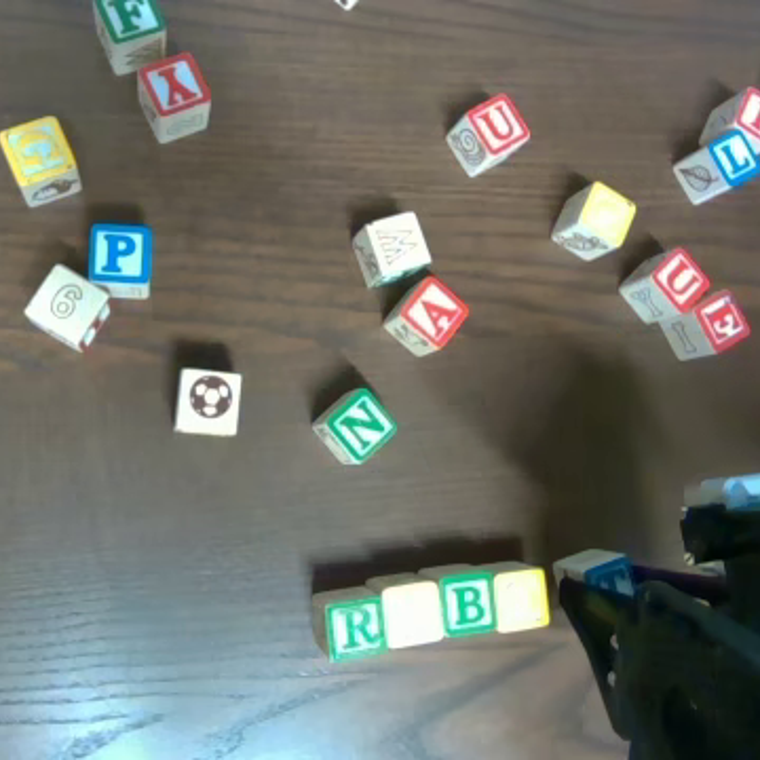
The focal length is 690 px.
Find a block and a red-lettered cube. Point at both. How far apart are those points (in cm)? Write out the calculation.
Block: at (36, 148), depth ≈ 33.9 cm
Red-lettered cube: at (431, 313), depth ≈ 36.7 cm
Gap across the image ≈ 21.6 cm
Depth gap = 36.7 - 33.9 = 2.8 cm
Distance = sqrt(gap across the image^2 + depth gap^2) = sqrt(21.6^2 + 2.8^2) = 21.8 cm
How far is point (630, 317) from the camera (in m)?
0.425
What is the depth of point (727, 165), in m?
0.417
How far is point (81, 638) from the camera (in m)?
0.343
